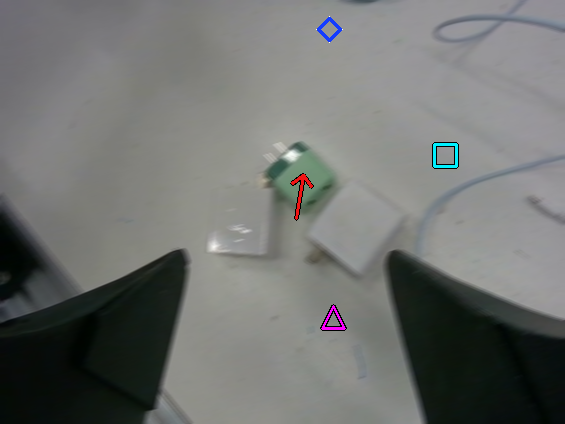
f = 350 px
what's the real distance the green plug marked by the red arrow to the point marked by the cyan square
11.6 cm
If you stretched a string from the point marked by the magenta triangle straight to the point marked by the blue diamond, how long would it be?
26.6 cm
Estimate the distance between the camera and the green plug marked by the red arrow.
28.0 cm
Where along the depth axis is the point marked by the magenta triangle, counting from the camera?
27.7 cm
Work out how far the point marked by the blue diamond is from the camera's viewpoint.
33.1 cm
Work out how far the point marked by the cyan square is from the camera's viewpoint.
28.0 cm
